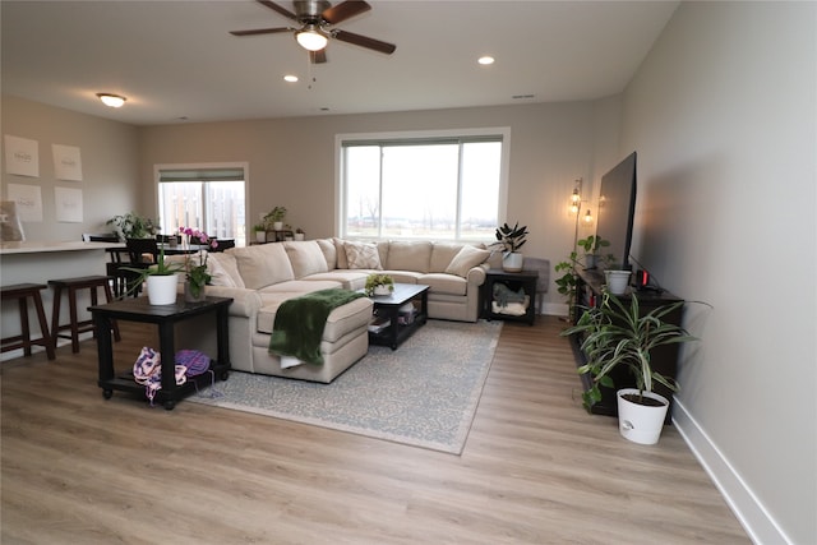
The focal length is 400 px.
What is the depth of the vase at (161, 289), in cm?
260.9
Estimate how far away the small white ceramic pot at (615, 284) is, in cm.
254.2
